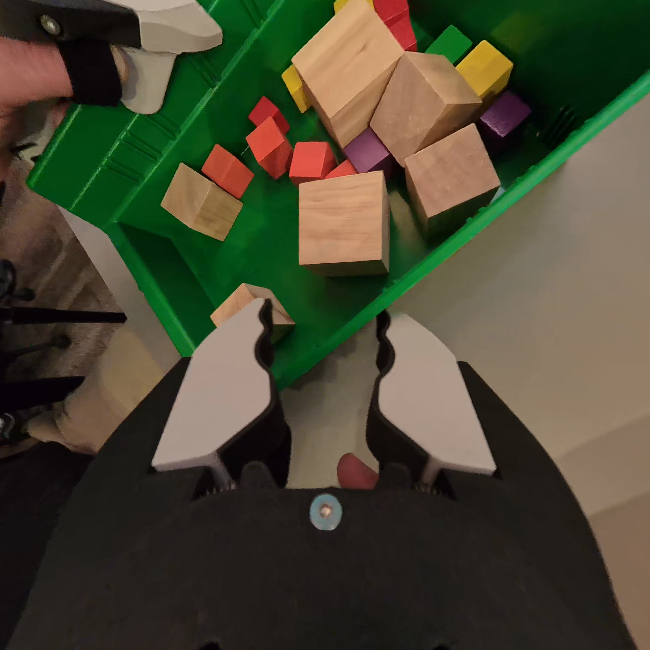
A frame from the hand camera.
Distance of pixel (600, 63) from the lens, in cm? Roughly is fine. Write numbers in words.
twelve centimetres
Distance of pixel (47, 514) from the lens, in cm? Roughly is fine. Write numbers in words.
twenty-three centimetres
Distance of pixel (281, 127) from the lens, in cm? Roughly is fine. Write numbers in words.
twenty-two centimetres
Distance of pixel (73, 409) from the lens, in cm? Roughly is fine. Write numbers in words.
thirty-three centimetres
Distance of pixel (262, 130) from the lens, in cm? Roughly is fine. Write numbers in words.
twenty centimetres
Distance of pixel (49, 245) from the lens, in cm? Roughly is fine. Write numbers in words.
one hundred forty-four centimetres
